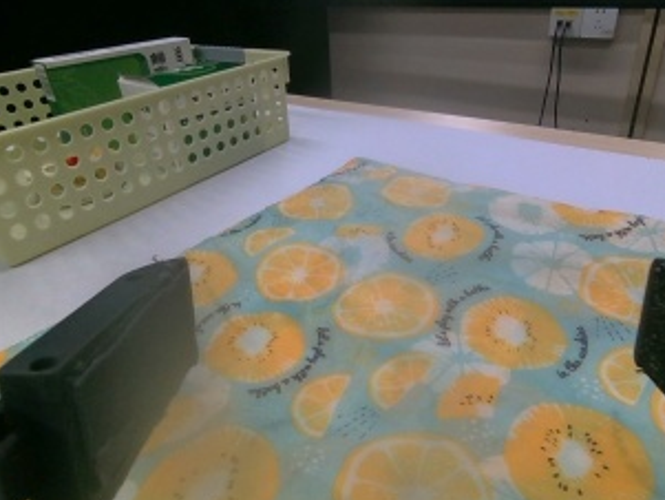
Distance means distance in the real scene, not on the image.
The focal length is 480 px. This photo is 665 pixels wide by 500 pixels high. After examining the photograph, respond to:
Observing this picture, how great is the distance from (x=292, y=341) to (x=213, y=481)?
0.237ft

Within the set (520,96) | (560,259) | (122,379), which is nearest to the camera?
(122,379)

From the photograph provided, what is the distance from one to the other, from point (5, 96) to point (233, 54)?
0.209 m

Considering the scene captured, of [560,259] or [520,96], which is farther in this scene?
[520,96]

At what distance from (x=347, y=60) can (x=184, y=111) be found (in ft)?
5.135

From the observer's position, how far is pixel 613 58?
1263 mm

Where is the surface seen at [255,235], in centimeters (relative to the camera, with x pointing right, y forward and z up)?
(-4.7, 30.3, 0.9)

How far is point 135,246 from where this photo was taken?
328 millimetres

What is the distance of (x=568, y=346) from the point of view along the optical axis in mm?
203

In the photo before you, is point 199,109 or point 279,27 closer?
point 199,109

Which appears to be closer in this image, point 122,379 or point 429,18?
point 122,379

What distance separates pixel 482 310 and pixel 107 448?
19.1 centimetres

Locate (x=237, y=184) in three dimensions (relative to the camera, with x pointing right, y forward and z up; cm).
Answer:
(-7.7, 40.1, 5.4)

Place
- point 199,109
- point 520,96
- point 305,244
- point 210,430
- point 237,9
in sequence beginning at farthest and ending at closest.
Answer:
1. point 520,96
2. point 237,9
3. point 199,109
4. point 305,244
5. point 210,430

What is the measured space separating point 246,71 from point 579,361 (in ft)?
1.128

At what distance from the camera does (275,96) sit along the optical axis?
17.78 inches

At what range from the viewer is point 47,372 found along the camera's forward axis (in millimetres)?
60

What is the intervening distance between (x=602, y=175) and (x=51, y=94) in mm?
464

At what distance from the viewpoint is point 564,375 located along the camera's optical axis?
191mm

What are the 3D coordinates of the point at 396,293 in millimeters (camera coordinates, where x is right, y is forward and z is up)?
(34, 248, -22)

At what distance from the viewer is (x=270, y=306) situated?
9.95 inches

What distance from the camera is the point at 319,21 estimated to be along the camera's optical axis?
133.8cm

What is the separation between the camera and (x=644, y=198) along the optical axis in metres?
0.309
